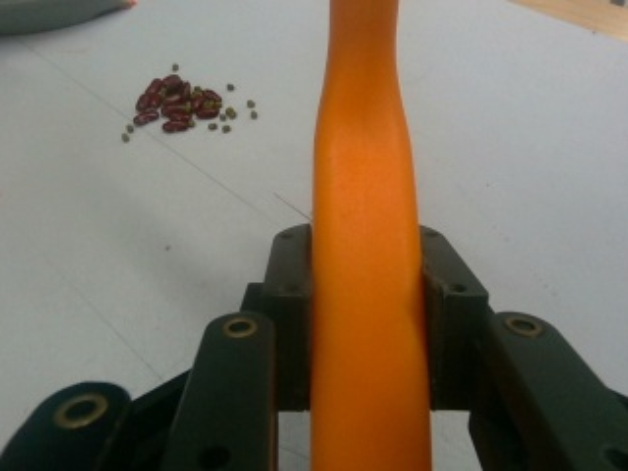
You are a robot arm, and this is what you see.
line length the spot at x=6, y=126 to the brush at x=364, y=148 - 277 mm
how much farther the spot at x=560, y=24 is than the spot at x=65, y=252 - 117 mm
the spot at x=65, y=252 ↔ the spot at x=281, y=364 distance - 187 mm
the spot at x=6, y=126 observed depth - 274 mm
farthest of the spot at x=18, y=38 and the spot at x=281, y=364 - the spot at x=18, y=38
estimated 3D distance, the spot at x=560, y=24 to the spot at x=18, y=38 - 426 mm
